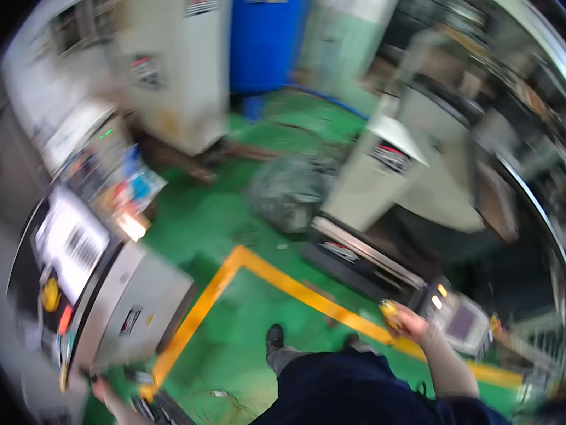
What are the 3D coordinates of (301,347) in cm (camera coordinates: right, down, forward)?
(11.3, 92.4, 128.1)

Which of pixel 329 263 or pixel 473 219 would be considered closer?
pixel 473 219

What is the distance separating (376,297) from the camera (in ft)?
4.424

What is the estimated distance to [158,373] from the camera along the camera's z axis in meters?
1.087

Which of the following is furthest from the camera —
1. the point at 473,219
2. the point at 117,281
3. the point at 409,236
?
the point at 409,236

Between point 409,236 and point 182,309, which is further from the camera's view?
point 182,309

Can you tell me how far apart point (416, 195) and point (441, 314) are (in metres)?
0.468

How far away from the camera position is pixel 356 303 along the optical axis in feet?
4.673

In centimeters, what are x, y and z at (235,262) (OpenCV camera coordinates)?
(-34.8, 35.8, 152.6)

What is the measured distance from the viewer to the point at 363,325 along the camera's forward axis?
131.5 centimetres

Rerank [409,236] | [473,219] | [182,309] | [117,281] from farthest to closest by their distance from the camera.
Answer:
[182,309], [409,236], [473,219], [117,281]

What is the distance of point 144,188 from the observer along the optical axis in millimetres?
695

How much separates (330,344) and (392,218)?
1009 millimetres

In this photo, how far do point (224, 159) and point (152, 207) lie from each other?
28.40 inches

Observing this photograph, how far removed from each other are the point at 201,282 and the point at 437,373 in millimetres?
1431

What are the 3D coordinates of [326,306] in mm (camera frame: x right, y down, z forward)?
(297, 663, 1413)

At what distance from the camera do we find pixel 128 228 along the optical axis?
503mm

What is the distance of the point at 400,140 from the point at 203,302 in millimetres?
1490

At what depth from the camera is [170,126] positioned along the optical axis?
1246 millimetres

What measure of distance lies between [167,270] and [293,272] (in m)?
0.944

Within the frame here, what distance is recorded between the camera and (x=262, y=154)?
162.7 cm

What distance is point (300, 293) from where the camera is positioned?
1.485 meters
